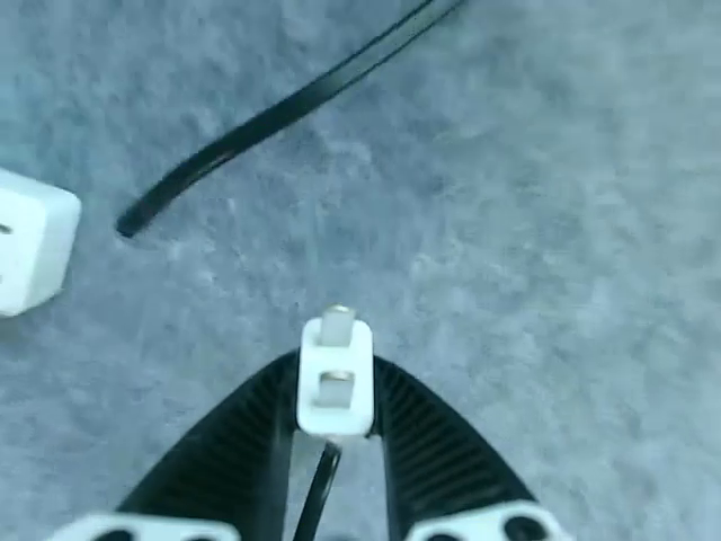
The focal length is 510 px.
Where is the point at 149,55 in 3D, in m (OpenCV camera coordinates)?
(-0.059, -0.056, 0.133)

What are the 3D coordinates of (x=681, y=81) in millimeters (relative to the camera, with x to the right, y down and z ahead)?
(87, -54, 144)

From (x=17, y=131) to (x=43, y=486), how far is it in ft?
0.34

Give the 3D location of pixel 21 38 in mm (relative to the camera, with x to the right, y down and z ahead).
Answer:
(-91, -60, 130)

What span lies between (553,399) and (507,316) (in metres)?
0.03

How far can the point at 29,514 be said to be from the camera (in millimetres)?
155

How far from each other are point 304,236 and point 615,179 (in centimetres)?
9.1

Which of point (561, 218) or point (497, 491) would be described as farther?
point (561, 218)

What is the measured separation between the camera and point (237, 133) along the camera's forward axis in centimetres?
13.4

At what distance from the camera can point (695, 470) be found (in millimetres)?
167

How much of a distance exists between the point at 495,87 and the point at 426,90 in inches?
0.75

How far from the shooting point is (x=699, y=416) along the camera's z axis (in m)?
0.16

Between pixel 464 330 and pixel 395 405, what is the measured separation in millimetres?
51

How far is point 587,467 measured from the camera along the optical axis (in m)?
0.16

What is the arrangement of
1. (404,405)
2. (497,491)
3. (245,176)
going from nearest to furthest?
(497,491)
(404,405)
(245,176)

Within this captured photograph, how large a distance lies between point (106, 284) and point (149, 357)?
0.02 m

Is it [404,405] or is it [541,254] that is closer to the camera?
[404,405]

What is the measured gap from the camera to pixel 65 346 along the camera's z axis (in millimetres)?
145

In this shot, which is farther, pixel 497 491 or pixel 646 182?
pixel 646 182

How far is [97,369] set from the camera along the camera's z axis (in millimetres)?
147

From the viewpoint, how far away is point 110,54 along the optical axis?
0.434 ft

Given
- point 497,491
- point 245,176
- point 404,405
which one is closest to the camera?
point 497,491

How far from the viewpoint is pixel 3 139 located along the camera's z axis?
133 millimetres
